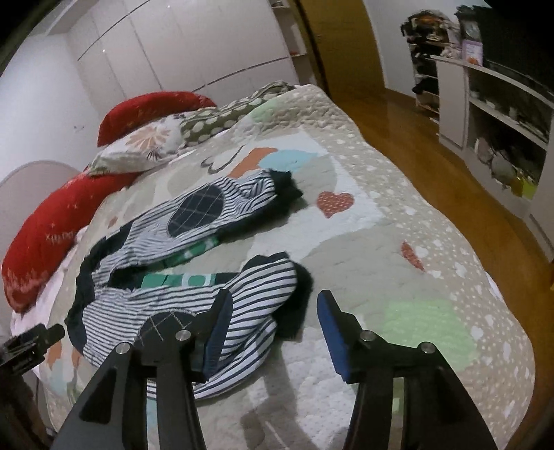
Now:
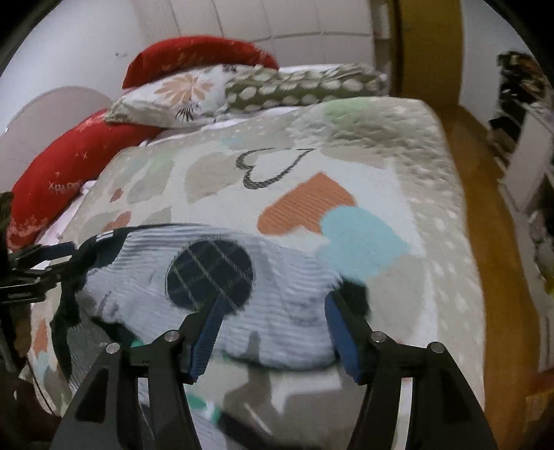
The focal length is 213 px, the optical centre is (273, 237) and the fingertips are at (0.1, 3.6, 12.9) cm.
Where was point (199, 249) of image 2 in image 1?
[187, 202]
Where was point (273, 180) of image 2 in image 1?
[227, 164]
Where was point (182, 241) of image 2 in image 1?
[174, 206]
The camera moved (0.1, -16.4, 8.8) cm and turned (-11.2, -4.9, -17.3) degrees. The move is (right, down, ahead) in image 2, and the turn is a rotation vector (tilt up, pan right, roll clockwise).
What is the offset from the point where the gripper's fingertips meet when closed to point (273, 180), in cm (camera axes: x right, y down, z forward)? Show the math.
Same point in image 1: (227, 164)
Lens distortion: too large to triangulate
Depth by eye: about 28.6 cm
Right of the camera: about -0.1 cm
Down from the camera: about -7.9 cm
From the fingertips = (right, down, depth) - fingertips = (-0.1, -7.9, 28.6) - (0.1, 3.6, 12.9) = (-0.2, -11.5, 15.7) cm
Between the fingers? no
